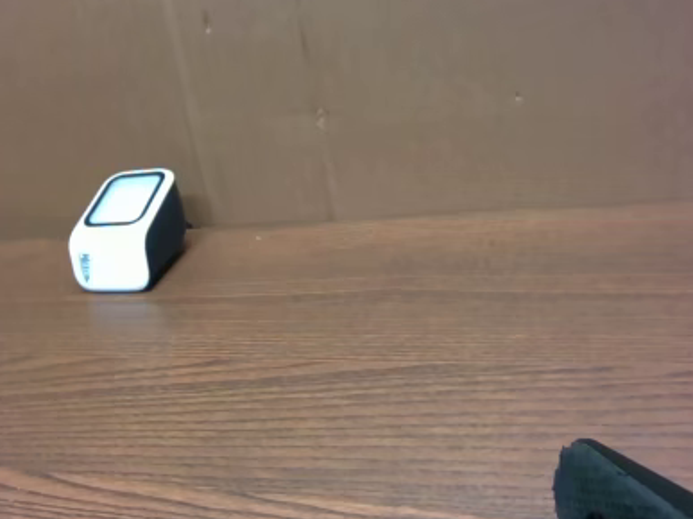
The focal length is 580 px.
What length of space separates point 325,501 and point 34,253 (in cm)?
56.1

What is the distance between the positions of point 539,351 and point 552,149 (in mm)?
253

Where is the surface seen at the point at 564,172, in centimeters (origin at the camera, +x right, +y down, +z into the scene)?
(21.1, -8.5, 59.2)

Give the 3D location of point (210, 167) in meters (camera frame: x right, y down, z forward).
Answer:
(-0.158, -0.107, 0.659)

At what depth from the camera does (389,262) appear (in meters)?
0.550

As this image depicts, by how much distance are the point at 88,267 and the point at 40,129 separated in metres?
0.246

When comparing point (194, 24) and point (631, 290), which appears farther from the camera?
point (194, 24)

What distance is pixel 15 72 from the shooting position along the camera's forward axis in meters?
0.654

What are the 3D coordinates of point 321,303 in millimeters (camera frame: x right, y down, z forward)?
(-23, 38, 501)

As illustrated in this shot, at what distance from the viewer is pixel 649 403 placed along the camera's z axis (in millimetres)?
355

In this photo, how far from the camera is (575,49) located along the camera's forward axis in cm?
53.9

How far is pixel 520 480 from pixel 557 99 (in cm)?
37.7

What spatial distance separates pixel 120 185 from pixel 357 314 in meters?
0.307

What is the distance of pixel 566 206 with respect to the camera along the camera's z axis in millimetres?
608

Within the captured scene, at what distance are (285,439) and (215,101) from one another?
399 mm

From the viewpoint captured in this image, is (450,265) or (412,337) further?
(450,265)

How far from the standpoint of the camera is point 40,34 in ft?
2.049

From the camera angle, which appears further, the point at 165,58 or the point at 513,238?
the point at 165,58

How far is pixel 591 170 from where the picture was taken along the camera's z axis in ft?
1.930

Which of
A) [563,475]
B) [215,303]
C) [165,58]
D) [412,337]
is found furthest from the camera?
[165,58]

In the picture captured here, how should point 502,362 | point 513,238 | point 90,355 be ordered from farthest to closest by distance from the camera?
point 513,238, point 90,355, point 502,362

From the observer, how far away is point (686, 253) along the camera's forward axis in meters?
0.500

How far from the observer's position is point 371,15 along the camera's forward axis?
0.552 meters
